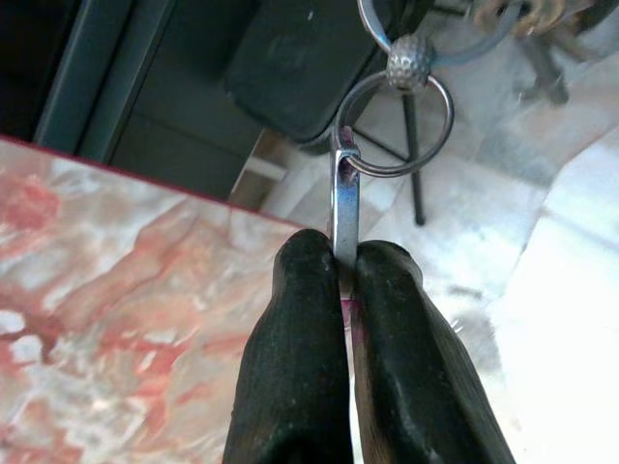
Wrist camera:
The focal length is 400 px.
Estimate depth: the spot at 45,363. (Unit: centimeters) 34.3 cm.
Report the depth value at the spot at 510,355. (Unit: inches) 30.3 in.
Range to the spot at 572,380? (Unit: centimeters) 69.5 cm.
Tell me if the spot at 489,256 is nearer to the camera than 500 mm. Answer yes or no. No.
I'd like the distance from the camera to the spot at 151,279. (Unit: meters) 0.374 m.
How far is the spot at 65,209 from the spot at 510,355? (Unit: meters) 0.792 m.
